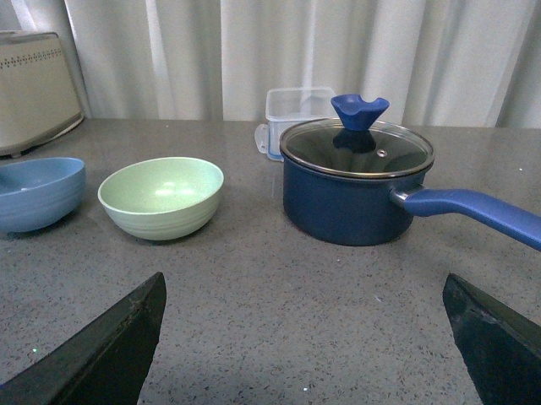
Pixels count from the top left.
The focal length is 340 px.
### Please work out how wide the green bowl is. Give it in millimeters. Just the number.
125

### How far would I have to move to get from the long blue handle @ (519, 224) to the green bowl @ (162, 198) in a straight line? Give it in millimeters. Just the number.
372

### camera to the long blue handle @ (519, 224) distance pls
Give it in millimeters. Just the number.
236

